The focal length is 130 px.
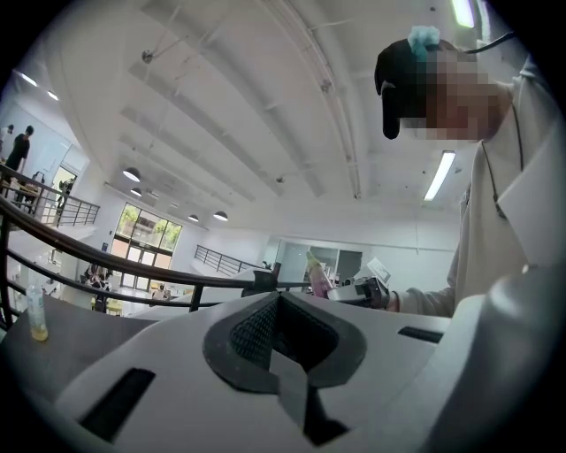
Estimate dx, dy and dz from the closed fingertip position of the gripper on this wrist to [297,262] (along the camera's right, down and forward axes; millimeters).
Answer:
(662, 1396, 4936)

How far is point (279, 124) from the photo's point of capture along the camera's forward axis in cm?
220.6

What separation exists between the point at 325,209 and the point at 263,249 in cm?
257.2

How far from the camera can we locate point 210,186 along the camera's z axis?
16.080 feet

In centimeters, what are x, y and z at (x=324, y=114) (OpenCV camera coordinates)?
(72.0, -182.1, 176.4)

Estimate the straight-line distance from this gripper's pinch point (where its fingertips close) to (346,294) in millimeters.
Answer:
155

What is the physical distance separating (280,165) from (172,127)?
3.155 meters

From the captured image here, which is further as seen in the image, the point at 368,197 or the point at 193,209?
the point at 193,209

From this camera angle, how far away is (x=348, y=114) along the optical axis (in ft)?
4.708

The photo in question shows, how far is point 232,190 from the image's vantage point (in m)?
4.867

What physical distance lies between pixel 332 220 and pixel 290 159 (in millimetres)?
1953

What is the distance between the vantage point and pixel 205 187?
4.995m

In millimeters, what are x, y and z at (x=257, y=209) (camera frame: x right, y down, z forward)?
(-909, -642, 5301)

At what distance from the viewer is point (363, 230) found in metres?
2.985

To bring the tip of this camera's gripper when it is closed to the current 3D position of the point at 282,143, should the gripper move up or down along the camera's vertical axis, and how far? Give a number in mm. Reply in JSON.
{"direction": "up", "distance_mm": 1698}

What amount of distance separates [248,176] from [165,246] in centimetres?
596.1

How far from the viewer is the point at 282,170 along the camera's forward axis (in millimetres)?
3512

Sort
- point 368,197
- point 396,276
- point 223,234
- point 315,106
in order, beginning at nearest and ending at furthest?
point 315,106 → point 396,276 → point 368,197 → point 223,234

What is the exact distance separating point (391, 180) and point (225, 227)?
632.9 centimetres

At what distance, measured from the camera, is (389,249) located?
2519 mm

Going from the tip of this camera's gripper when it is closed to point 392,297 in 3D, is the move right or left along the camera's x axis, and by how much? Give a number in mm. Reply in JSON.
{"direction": "right", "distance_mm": 235}

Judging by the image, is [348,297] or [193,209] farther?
[193,209]

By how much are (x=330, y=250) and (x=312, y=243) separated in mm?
719

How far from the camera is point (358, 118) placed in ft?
4.757

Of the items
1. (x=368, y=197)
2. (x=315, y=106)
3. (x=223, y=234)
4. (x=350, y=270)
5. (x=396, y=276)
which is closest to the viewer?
(x=315, y=106)

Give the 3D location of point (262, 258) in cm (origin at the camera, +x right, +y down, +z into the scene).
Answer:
(-65.6, 122.2, 471.7)

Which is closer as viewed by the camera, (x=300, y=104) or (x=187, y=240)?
(x=300, y=104)
